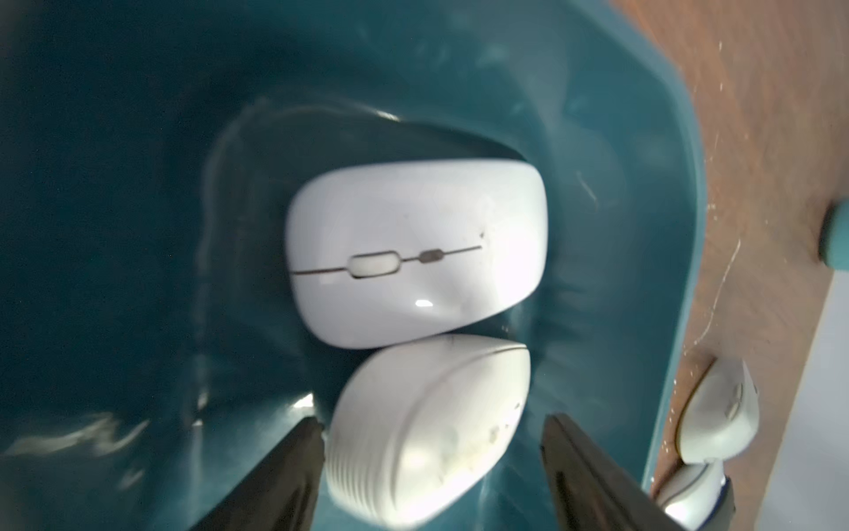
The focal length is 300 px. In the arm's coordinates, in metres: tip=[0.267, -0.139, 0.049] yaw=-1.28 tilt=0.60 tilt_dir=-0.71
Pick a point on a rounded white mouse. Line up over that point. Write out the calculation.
Rounded white mouse: pixel (427, 427)
Going straight down, the gripper lands at: (427, 430)
Offset right in the image ≈ -0.002 m
Offset up in the image ≈ 0.006 m
Image right, in the arm's axes = (cos(yaw), sin(yaw)) = (cos(-1.28), sin(-1.28)) = (0.287, -0.958)
Image up, in the arm's axes = (-sin(yaw), cos(yaw)) = (0.958, 0.287)
Move = offset right × image right + offset up × image up = -0.002 × (0.287, -0.958) + 0.006 × (0.958, 0.287) = (0.005, 0.004) m
Goal = tip + move = (0.267, -0.139) + (0.005, 0.004) = (0.272, -0.135) m
Length of the move = √(0.005² + 0.004²) = 0.006 m
Lined up to begin with (within 0.02 m)? 0.006 < 0.02, so yes
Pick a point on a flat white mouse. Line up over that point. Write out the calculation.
Flat white mouse: pixel (414, 253)
Going straight down, the gripper lands at: (427, 430)
Offset right in the image ≈ -0.001 m
Offset up in the image ≈ 0.053 m
Image right, in the arm's axes = (cos(yaw), sin(yaw)) = (cos(-1.28), sin(-1.28)) = (0.287, -0.958)
Image up, in the arm's axes = (-sin(yaw), cos(yaw)) = (0.958, 0.287)
Move = offset right × image right + offset up × image up = -0.001 × (0.287, -0.958) + 0.053 × (0.958, 0.287) = (0.050, 0.016) m
Goal = tip + move = (0.267, -0.139) + (0.050, 0.016) = (0.317, -0.123) m
Length of the move = √(0.050² + 0.016²) = 0.052 m
Lined up to begin with (within 0.02 m)? 0.052 ≥ 0.02, so no
